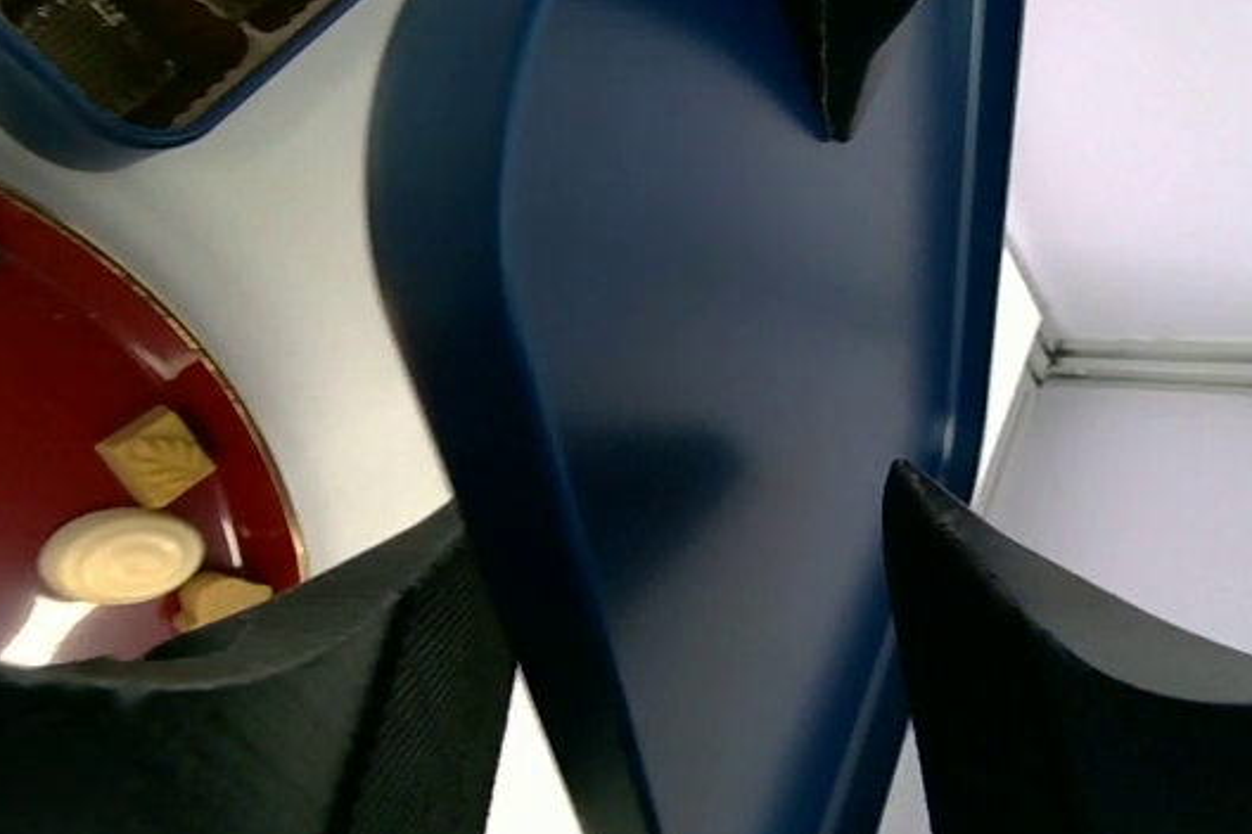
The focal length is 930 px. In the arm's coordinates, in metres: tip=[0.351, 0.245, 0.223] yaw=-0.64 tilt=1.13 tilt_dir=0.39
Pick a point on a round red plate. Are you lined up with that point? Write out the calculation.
Round red plate: at (74, 351)
Going straight down, the gripper lands at: (706, 468)
Offset right in the image ≈ -0.044 m
Offset up in the image ≈ 0.020 m
Image right, in the arm's axes = (cos(yaw), sin(yaw)) = (cos(-0.64), sin(-0.64)) = (0.802, -0.597)
Image up, in the arm's axes = (-sin(yaw), cos(yaw)) = (0.597, 0.802)
Move = offset right * image right + offset up * image up = -0.044 * (0.802, -0.597) + 0.020 * (0.597, 0.802) = (-0.023, 0.042) m
New position = tip + move = (0.351, 0.245) + (-0.023, 0.042) = (0.328, 0.287) m
Length of the move = sqrt((-0.023)^2 + 0.042^2) = 0.048 m
Lined up (within 0.02 m)? 0.048 >= 0.02, so no
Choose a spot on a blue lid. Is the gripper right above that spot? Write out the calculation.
Blue lid: at (681, 311)
Going straight down, the gripper lands at: (706, 468)
Offset right in the image ≈ -0.038 m
Offset up in the image ≈ 0.022 m
Image right, in the arm's axes = (cos(yaw), sin(yaw)) = (cos(-0.64), sin(-0.64)) = (0.802, -0.597)
Image up, in the arm's axes = (-sin(yaw), cos(yaw)) = (0.597, 0.802)
Move = offset right * image right + offset up * image up = -0.038 * (0.802, -0.597) + 0.022 * (0.597, 0.802) = (-0.017, 0.040) m
New position = tip + move = (0.351, 0.245) + (-0.017, 0.040) = (0.334, 0.285) m
Length of the move = sqrt((-0.017)^2 + 0.040^2) = 0.043 m
Lined up (within 0.02 m)? 0.043 >= 0.02, so no
